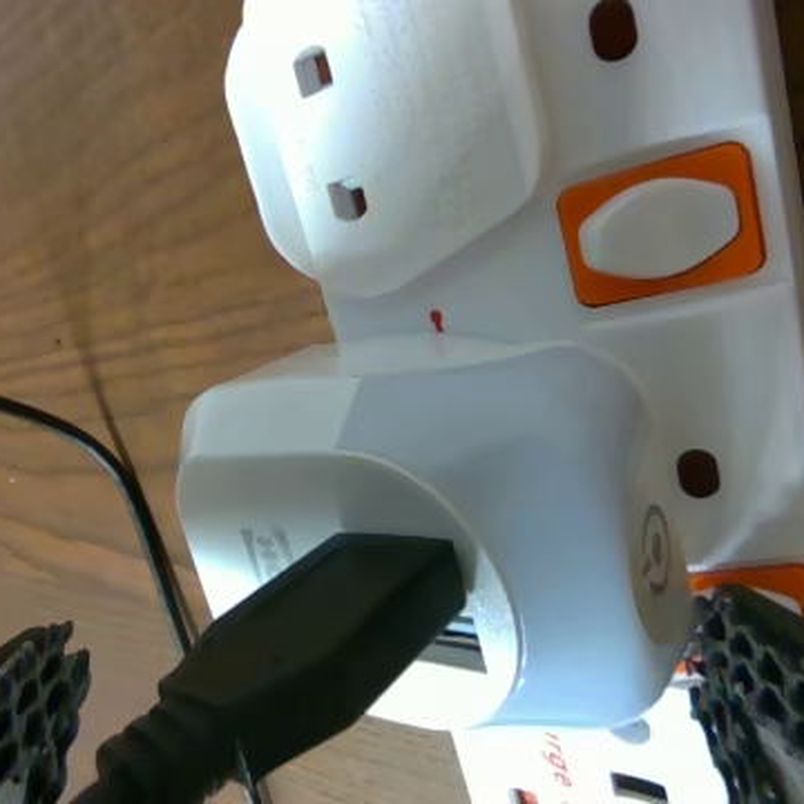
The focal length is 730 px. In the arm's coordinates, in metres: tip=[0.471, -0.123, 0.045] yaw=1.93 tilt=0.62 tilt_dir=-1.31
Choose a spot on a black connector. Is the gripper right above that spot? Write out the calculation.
Black connector: pixel (298, 659)
Where the gripper would land: (533, 492)
Error right in the image ≈ 0.013 m, ignoring height (the point only appears left of the landing spot because of the viewpoint)
Error up in the image ≈ 0.025 m, ignoring height (the point only appears below the landing spot because of the viewpoint)
Image right, in the arm's axes = (cos(yaw), sin(yaw)) = (cos(1.93), sin(1.93)) = (-0.352, 0.936)
Image up, in the arm's axes = (-sin(yaw), cos(yaw)) = (-0.936, -0.352)
Move = error right × image right + error up × image up = 0.013 × (-0.352, 0.936) + 0.025 × (-0.936, -0.352) = (-0.028, 0.003) m
Target = tip + move = (0.471, -0.123) + (-0.028, 0.003) = (0.443, -0.120) m
Length of the move = √((-0.028)² + 0.003²) = 0.028 m
Lined up (within 0.02 m)? 0.028 ≥ 0.02, so no
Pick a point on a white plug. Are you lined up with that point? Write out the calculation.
White plug: pixel (380, 97)
Where the gripper would land: (533, 492)
Error right in the image ≈ -0.015 m
Error up in the image ≈ 0.070 m
Image right, in the arm's axes = (cos(yaw), sin(yaw)) = (cos(1.93), sin(1.93)) = (-0.352, 0.936)
Image up, in the arm's axes = (-sin(yaw), cos(yaw)) = (-0.936, -0.352)
Move = error right × image right + error up × image up = -0.015 × (-0.352, 0.936) + 0.070 × (-0.936, -0.352) = (-0.060, -0.039) m
Target = tip + move = (0.471, -0.123) + (-0.060, -0.039) = (0.411, -0.162) m
Length of the move = √((-0.060)² + (-0.039)²) = 0.072 m
Lined up (within 0.02 m)? 0.072 ≥ 0.02, so no
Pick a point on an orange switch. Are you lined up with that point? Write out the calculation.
Orange switch: pixel (713, 168)
Where the gripper would land: (533, 492)
Error right in the image ≈ 0.026 m
Error up in the image ≈ 0.062 m
Image right, in the arm's axes = (cos(yaw), sin(yaw)) = (cos(1.93), sin(1.93)) = (-0.352, 0.936)
Image up, in the arm's axes = (-sin(yaw), cos(yaw)) = (-0.936, -0.352)
Move = error right × image right + error up × image up = 0.026 × (-0.352, 0.936) + 0.062 × (-0.936, -0.352) = (-0.067, 0.003) m
Target = tip + move = (0.471, -0.123) + (-0.067, 0.003) = (0.404, -0.120) m
Length of the move = √((-0.067)² + 0.003²) = 0.067 m
Lined up (within 0.02 m)? 0.067 ≥ 0.02, so no
